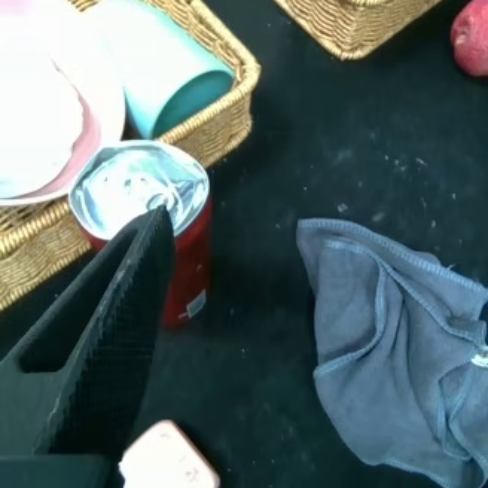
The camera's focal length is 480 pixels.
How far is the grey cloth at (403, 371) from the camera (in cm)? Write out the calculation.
Physical span ~ 15.2 cm
Endpoints: (392, 242), (413, 470)
Span in the image = sqrt((413 - 392)**2 + (470 - 242)**2) = 229 px
Depth = focal length * physical span / span in the image = 480 * 15.2 / 229 = 31.9 cm
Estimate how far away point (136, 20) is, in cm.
32.7
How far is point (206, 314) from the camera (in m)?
0.34
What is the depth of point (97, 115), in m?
0.31
